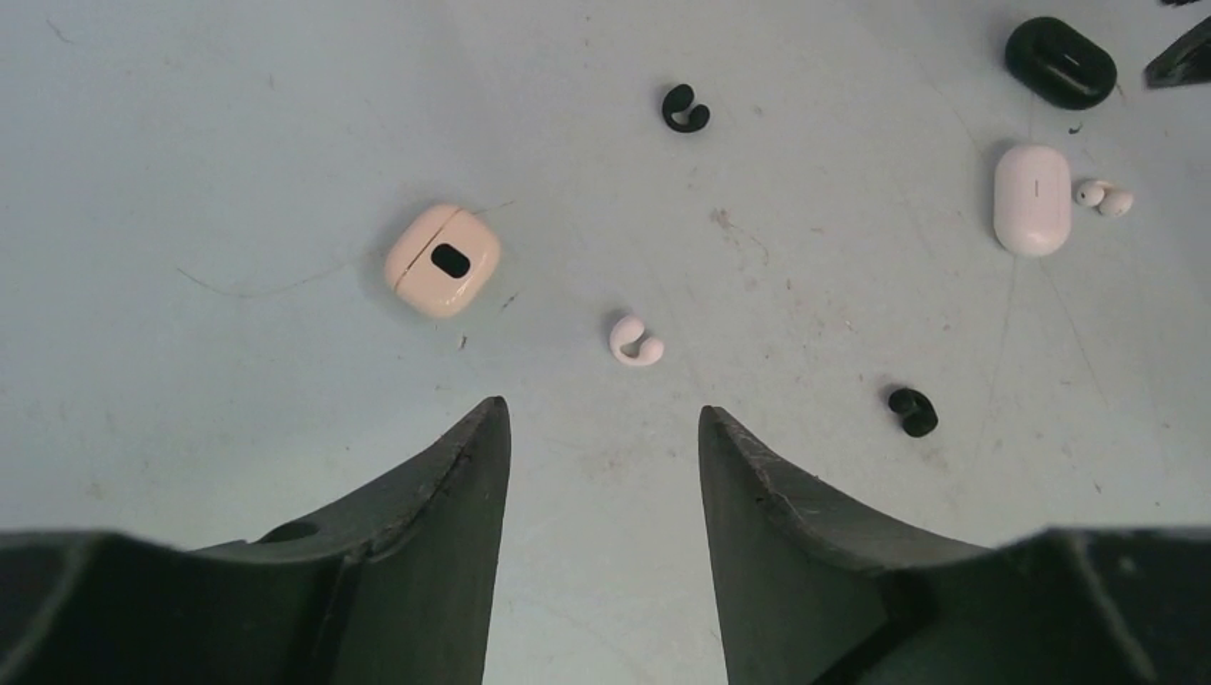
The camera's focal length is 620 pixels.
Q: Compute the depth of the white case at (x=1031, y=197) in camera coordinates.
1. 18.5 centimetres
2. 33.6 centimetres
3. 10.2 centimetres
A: 2. 33.6 centimetres
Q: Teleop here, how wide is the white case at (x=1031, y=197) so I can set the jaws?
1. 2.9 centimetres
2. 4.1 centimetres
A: 2. 4.1 centimetres
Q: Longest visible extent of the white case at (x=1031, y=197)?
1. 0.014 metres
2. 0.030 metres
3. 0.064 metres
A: 3. 0.064 metres
